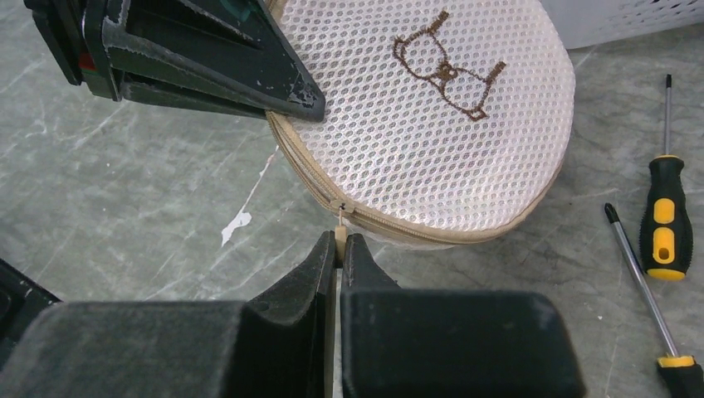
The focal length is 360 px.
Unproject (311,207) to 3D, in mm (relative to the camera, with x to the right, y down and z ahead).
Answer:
(-38, 8, 290)

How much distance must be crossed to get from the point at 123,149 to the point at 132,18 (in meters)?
0.269

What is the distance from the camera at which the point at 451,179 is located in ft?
0.534

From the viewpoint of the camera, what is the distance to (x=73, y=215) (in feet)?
1.069

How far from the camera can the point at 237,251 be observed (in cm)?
28.9

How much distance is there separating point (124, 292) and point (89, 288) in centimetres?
3.5

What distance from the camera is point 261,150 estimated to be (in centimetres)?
31.3

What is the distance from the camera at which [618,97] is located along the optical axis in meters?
0.275

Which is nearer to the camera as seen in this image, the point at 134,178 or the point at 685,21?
the point at 685,21

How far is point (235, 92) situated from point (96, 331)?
119mm

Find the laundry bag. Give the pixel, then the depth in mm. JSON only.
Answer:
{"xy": [440, 142], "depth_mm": 164}

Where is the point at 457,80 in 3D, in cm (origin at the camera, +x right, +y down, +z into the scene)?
(4.7, -5.5, 17.1)

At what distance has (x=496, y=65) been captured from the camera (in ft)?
0.579

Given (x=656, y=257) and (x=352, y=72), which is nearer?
(x=352, y=72)

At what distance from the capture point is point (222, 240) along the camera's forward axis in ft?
0.964

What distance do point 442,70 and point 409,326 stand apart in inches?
6.30

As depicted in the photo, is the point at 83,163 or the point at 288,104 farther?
the point at 83,163

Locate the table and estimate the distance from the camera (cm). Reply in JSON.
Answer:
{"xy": [124, 191], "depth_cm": 32.4}

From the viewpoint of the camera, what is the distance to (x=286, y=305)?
0.075 metres
